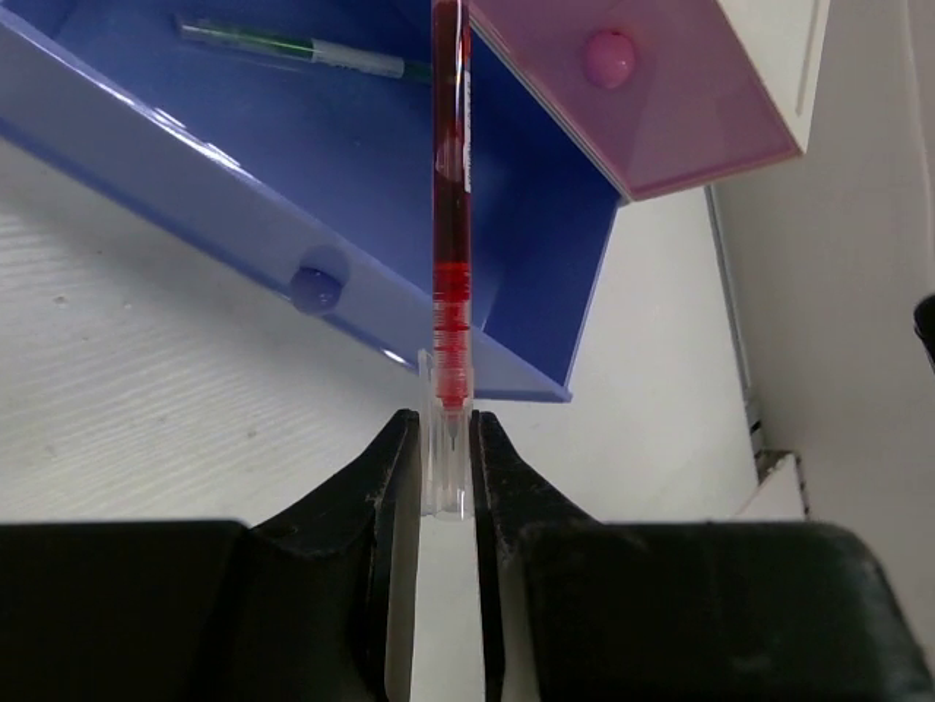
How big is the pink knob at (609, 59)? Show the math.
True size ~ 1.9 cm
Edge pixels: (585, 59), (636, 59)
Size in pixels = 636 - 585 = 51 px
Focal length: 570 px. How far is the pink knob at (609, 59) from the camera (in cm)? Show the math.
Depth = focal length * true size / size in pixels = 570 * 1.9 / 51 = 21.2 cm
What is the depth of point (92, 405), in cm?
19.9
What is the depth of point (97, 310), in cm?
20.1
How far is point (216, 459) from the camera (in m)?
0.225
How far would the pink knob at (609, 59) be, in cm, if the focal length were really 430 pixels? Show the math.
Depth = focal length * true size / size in pixels = 430 * 1.9 / 51 = 16.0 cm
